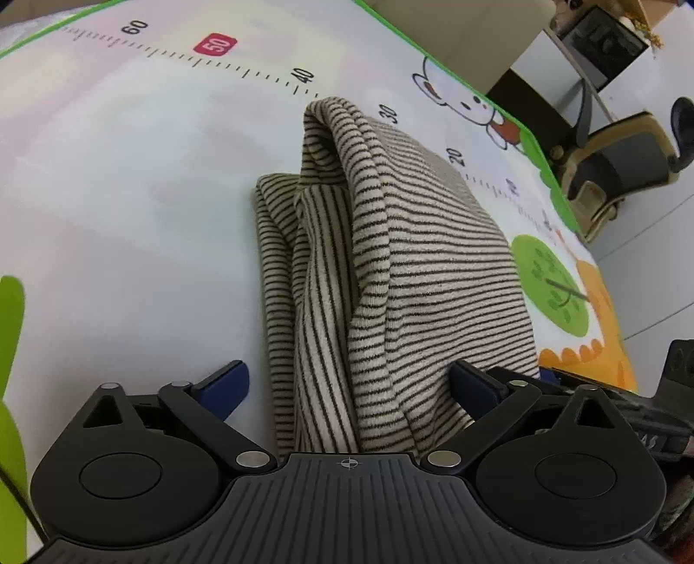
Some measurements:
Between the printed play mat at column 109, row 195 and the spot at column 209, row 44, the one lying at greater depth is the spot at column 209, row 44.
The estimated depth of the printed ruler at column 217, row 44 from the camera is 24.3 centimeters.
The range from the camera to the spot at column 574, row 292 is 34.9 centimeters.
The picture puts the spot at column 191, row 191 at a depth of 16.9 centimeters.
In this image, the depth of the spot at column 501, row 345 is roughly 15.6 centimeters.
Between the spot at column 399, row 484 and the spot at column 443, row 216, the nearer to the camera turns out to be the spot at column 399, row 484.
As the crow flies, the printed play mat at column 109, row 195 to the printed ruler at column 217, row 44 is 22.4 centimeters.
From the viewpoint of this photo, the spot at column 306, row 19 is 32.4 centimeters away.
